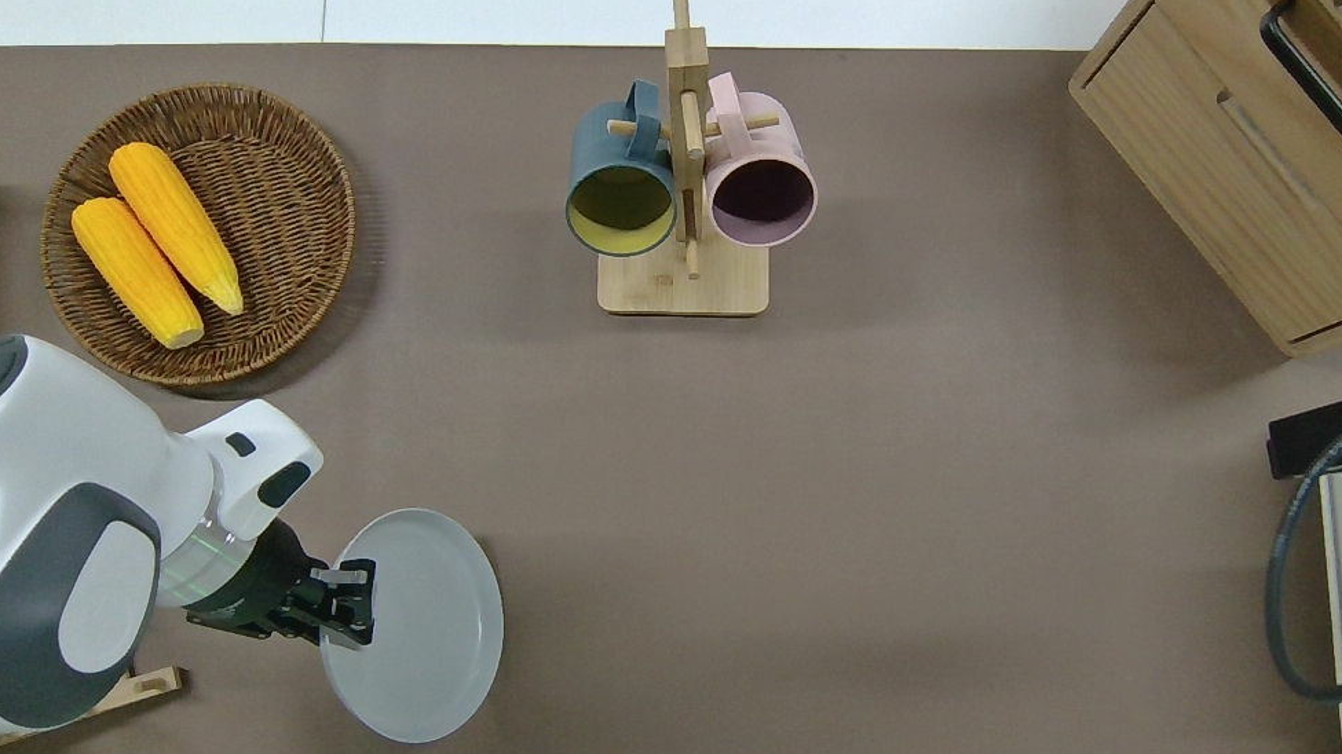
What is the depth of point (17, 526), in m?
0.420
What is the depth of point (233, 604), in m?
0.578
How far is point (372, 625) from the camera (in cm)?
71.7
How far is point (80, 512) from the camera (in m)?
0.436
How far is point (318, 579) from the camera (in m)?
0.631
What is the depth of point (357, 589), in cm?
63.5
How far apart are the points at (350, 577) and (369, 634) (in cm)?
9.7
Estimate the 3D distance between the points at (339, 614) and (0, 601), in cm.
28.0
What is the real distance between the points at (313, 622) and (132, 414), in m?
0.229
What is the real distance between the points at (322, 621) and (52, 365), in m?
0.273
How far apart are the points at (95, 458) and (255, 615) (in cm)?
17.6
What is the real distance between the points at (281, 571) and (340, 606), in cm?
9.7
